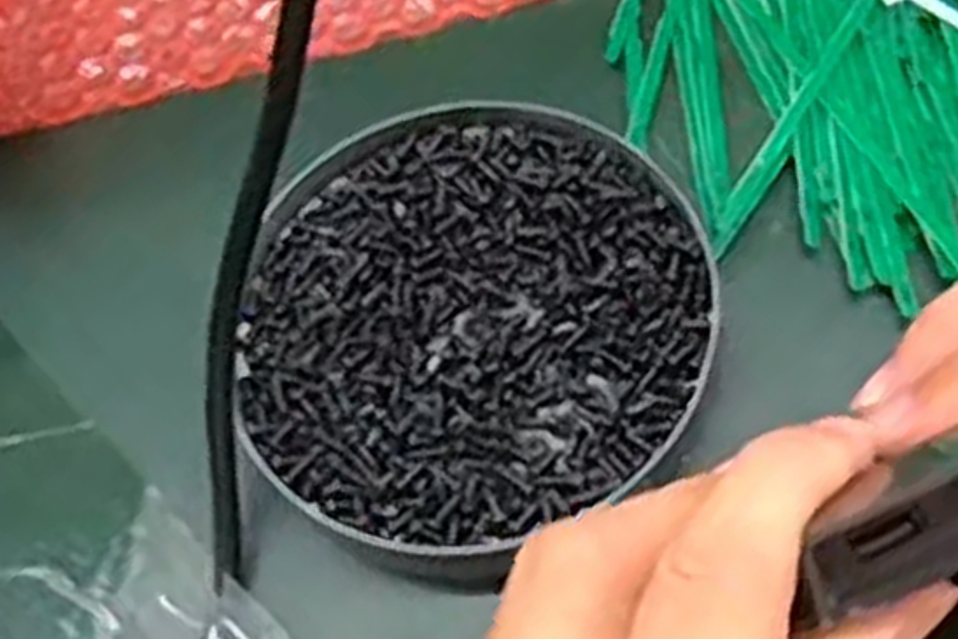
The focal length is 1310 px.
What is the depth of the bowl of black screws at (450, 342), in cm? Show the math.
Opposite edges: (478, 101), (478, 584)
Physical span ≈ 11.5 cm
Apparent span = 584 - 101 = 483 px
Distance from the camera = focal length · physical span / apparent span = 1310 · 11.5 / 483 = 31.2 cm
